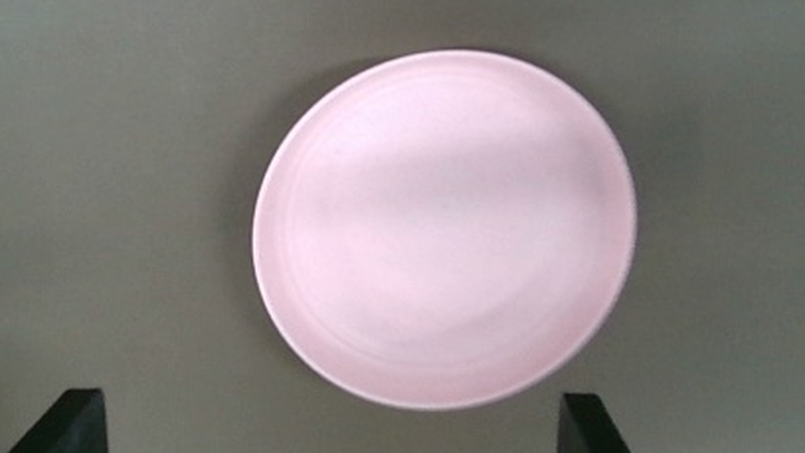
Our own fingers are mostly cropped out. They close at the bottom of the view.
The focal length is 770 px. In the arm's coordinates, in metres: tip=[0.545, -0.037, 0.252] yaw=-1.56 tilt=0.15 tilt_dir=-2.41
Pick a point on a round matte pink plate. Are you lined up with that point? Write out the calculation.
Round matte pink plate: pixel (446, 210)
Going straight down, the gripper lands at: (313, 174)
Gap right in the image: about 0.072 m
Gap up in the image: about -0.025 m
Image right, in the arm's axes = (cos(yaw), sin(yaw)) = (cos(-1.56), sin(-1.56)) = (0.011, -1.000)
Image up, in the arm's axes = (-sin(yaw), cos(yaw)) = (1.000, 0.011)
Move = gap right * image right + gap up * image up = 0.072 * (0.011, -1.000) + (-0.025) * (1.000, 0.011) = (-0.024, -0.072) m
Goal = tip + move = (0.545, -0.037) + (-0.024, -0.072) = (0.521, -0.109) m
Length of the move = sqrt((-0.024)^2 + (-0.072)^2) = 0.076 m
Lined up (within 0.02 m)? 0.076 >= 0.02, so no
